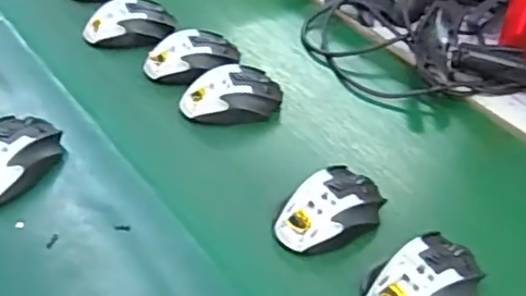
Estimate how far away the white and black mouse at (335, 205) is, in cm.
60.4
